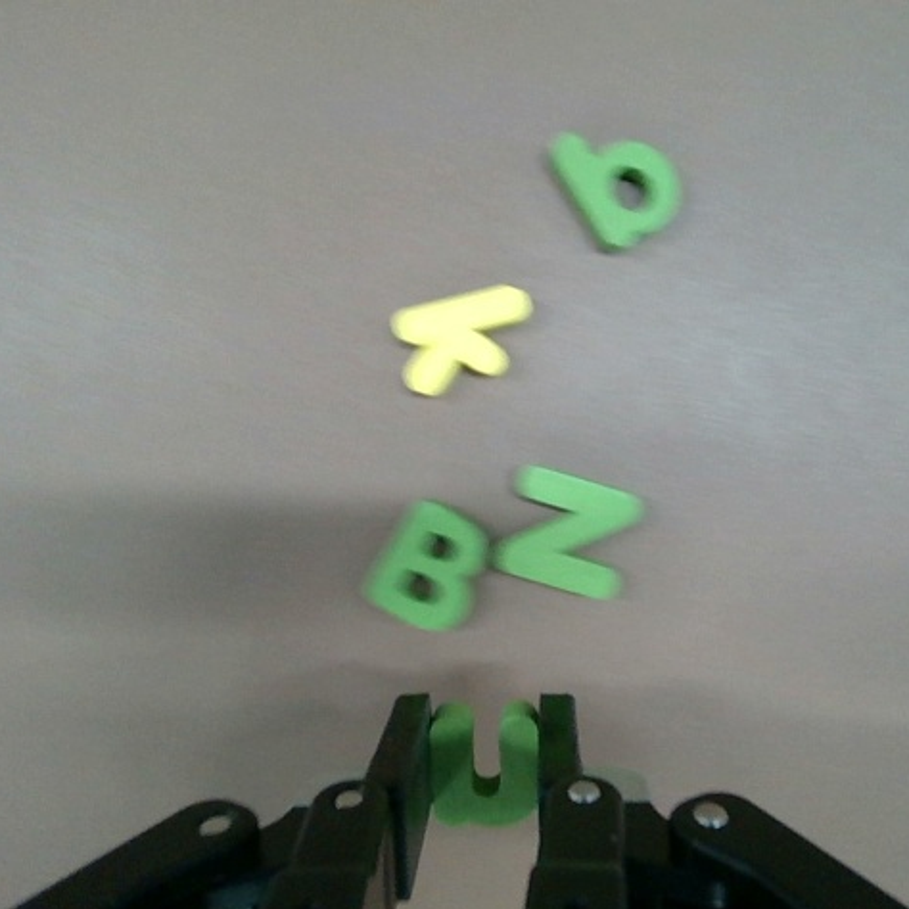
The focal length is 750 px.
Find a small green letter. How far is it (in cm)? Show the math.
Location: (591, 173)
Opposite edges: (574, 204), (659, 153)
Apparent size = sqrt((659 - 574)^2 + (204 - 153)^2) = 99 px
Actual size: about 2.6 cm
Distance from the camera = focal length * actual size / apparent size = 750 * 2.6 / 99 = 19.7 cm
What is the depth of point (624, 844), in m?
0.105
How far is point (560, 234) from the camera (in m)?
0.197
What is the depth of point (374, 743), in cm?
20.1
